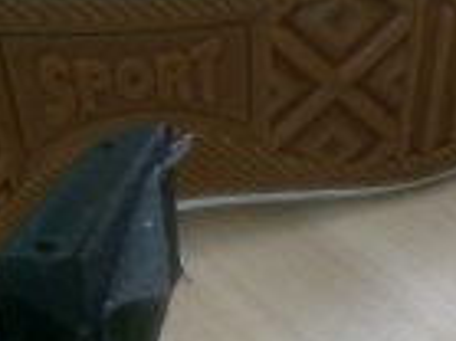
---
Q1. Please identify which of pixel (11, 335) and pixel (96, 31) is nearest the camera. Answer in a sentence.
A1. Comparing how far pixel (11, 335) and pixel (96, 31) are from the camera, the nearer is pixel (11, 335).

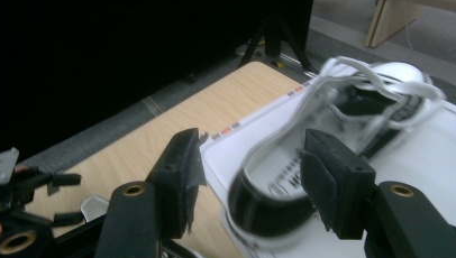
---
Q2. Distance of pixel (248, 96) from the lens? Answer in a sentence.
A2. Along the camera's viewing axis, pixel (248, 96) is 55.4 centimetres out.

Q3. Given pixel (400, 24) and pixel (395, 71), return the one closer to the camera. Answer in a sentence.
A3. Looking at pixel (400, 24) and pixel (395, 71), the camera sits closer to pixel (395, 71).

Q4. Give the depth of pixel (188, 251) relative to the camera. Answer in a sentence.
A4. Along the camera's viewing axis, pixel (188, 251) is 32.7 centimetres out.

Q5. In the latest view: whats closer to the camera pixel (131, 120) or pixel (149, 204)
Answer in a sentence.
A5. Pixel (131, 120) and pixel (149, 204) differ in depth, and the closer of them is pixel (149, 204).

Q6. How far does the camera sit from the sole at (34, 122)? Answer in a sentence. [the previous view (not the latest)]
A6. The depth at the sole at (34, 122) is 16.5 centimetres.

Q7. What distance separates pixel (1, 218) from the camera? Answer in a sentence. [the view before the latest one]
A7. Relative to the camera, pixel (1, 218) sits at a depth of 17.9 centimetres.

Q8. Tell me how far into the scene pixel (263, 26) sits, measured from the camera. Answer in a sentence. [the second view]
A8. Judging by eye, pixel (263, 26) is 145.1 centimetres from the camera.

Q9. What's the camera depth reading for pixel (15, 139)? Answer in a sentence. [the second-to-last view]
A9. Pixel (15, 139) appears at a camera distance of 16.7 centimetres.

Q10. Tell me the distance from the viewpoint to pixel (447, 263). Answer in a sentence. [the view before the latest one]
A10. The distance from the camera to pixel (447, 263) is 17.4 centimetres.

